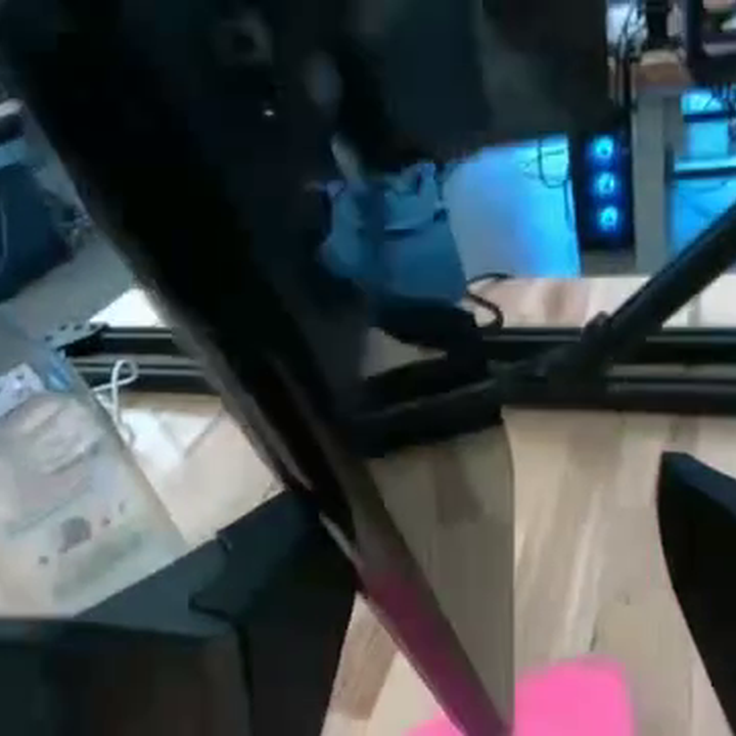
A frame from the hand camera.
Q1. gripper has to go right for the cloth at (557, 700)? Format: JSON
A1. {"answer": true}

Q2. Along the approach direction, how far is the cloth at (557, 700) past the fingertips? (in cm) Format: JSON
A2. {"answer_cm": 11.8}

